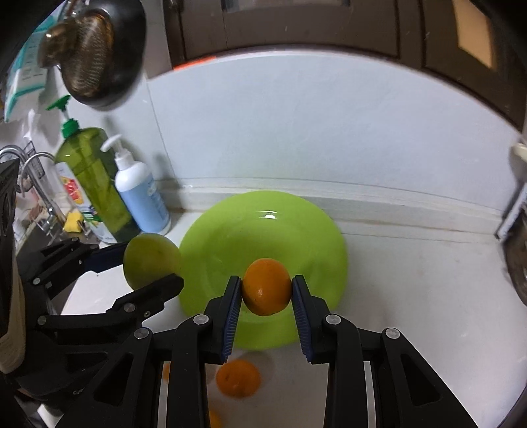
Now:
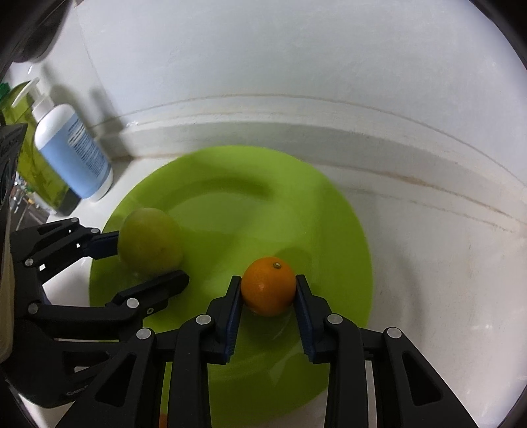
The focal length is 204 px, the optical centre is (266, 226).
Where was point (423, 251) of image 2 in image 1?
[380, 263]
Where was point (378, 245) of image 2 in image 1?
[350, 261]
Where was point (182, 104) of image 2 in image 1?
[229, 179]
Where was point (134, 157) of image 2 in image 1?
[187, 210]
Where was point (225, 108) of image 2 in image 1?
[257, 185]
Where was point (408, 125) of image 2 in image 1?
[367, 188]
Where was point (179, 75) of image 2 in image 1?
[229, 161]
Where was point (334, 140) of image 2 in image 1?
[322, 204]
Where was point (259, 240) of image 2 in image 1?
[282, 261]
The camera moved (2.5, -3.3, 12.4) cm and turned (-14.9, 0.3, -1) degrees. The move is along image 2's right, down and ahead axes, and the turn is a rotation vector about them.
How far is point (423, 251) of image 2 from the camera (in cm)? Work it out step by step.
In image 1: (380, 263)
Lens distortion: too large to triangulate
Depth ≈ 13.6 cm
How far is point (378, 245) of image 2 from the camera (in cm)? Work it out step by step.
In image 1: (350, 261)
Lens distortion: too large to triangulate
Depth ≈ 14.3 cm
